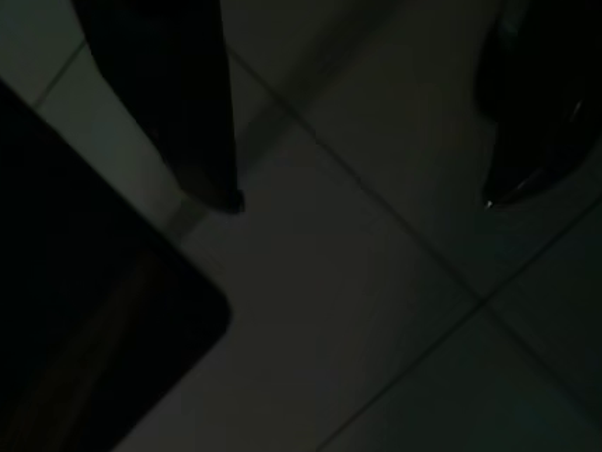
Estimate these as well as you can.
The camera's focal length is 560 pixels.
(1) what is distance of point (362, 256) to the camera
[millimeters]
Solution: About 703 millimeters.
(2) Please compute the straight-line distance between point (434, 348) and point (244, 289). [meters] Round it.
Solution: The distance is about 0.26 meters.
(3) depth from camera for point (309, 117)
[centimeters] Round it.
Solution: Approximately 68 centimeters.
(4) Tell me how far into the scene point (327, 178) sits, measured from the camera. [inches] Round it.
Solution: I'd estimate 27 inches.
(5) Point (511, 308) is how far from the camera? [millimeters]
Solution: That's 682 millimeters.
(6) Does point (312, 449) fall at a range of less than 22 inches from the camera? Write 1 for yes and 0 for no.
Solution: 0
